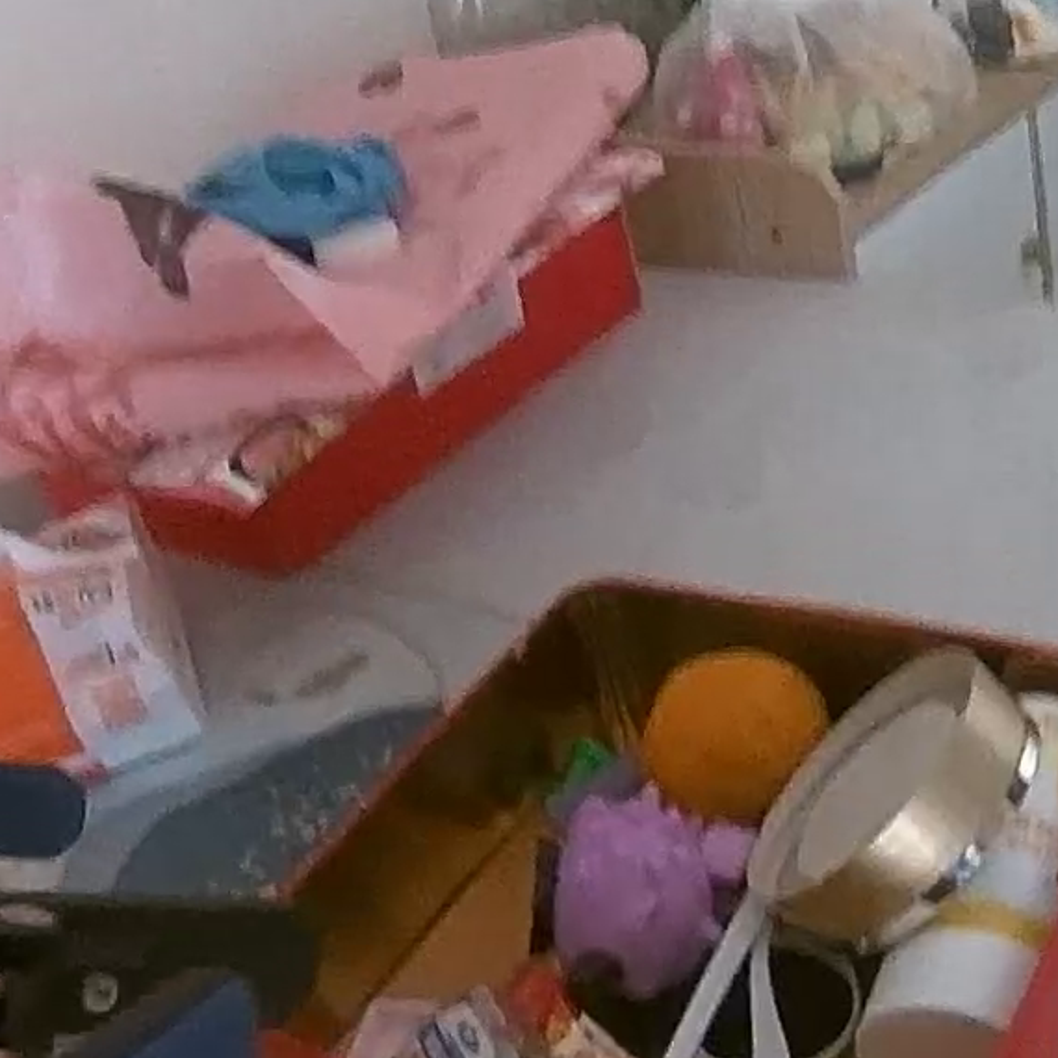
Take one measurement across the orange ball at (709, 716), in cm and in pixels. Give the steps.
True size ≈ 4.3 cm
Edges: (665, 684), (790, 777)
Apparent size = √((790 - 665)² + (777 - 684)²) = 156 px
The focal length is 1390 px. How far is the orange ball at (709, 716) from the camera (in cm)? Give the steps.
Distance = focal length · true size / apparent size = 1390 · 4.3 / 156 = 38.3 cm
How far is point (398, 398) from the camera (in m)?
0.611
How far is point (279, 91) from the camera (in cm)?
79.7
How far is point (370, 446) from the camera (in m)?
0.604
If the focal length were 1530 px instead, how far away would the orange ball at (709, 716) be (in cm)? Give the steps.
Distance = focal length · true size / apparent size = 1530 · 4.3 / 156 = 42.2 cm
